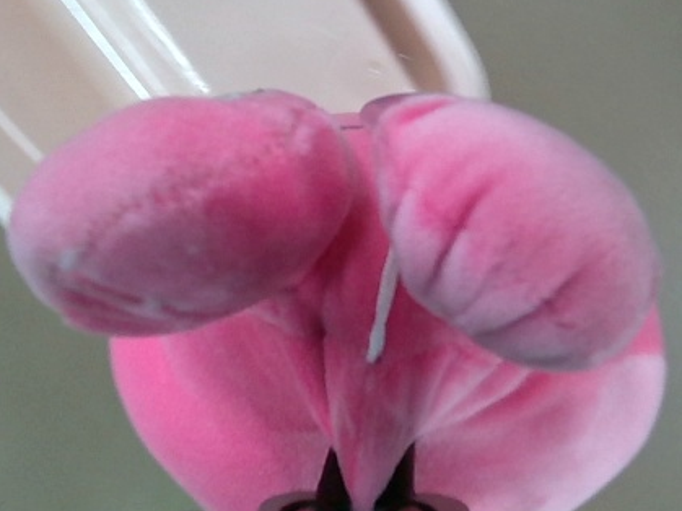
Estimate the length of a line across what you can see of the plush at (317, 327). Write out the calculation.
Real size ≈ 12.7 cm
Endpoints: (149, 450), (573, 142)
Size in the image = √((573 − 149)² + (450 − 142)²) = 524 px
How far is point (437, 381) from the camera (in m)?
0.127
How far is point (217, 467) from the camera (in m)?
0.145
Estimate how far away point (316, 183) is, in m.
0.129
